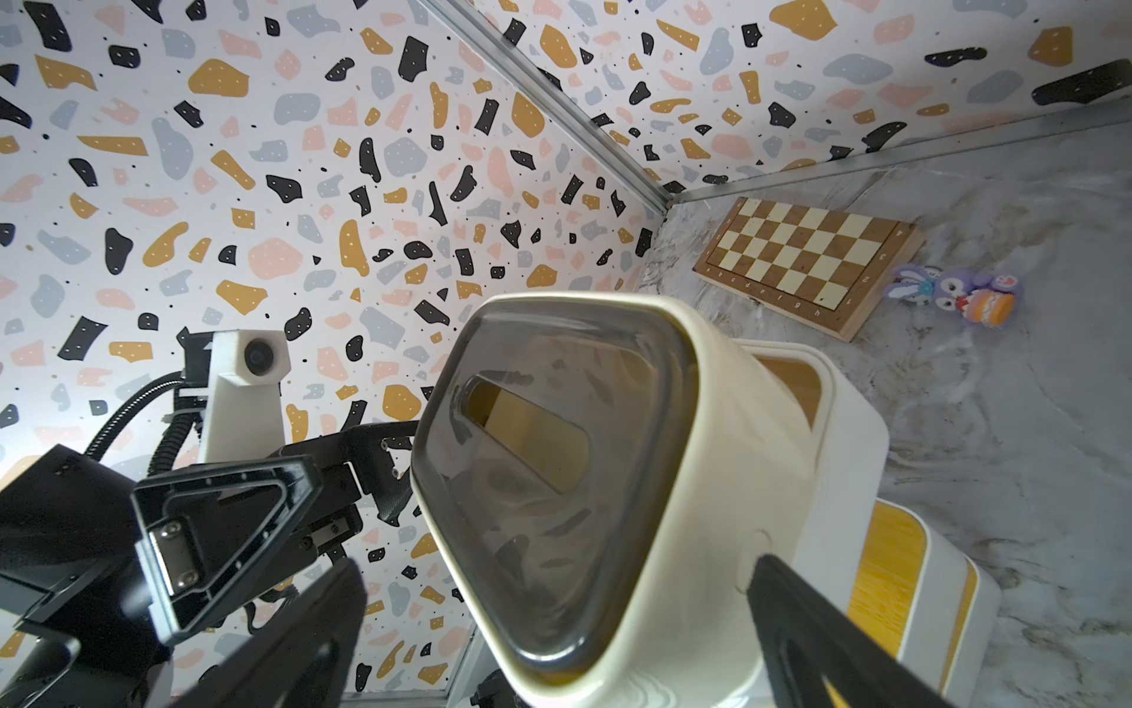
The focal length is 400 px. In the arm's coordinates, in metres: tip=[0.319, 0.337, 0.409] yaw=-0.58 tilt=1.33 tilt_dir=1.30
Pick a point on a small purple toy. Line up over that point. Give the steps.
Small purple toy: pixel (956, 295)
Where the gripper would land: (958, 676)
Gap right in the picture ≈ 0.125 m
Gap up in the picture ≈ 0.243 m
Picture right, in the arm's axes = (cos(yaw), sin(yaw)) = (cos(-0.58), sin(-0.58)) = (0.836, -0.548)
Picture up, in the arm's axes = (-sin(yaw), cos(yaw)) = (0.548, 0.836)
Move = gap right · picture right + gap up · picture up = 0.125 · (0.836, -0.548) + 0.243 · (0.548, 0.836) = (0.238, 0.135) m
Goal = tip + move = (0.319, 0.337) + (0.238, 0.135) = (0.557, 0.472) m
Length of the move = √(0.238² + 0.135²) = 0.274 m
Lined up before moving (within 0.02 m)? 0.274 ≥ 0.02, so no
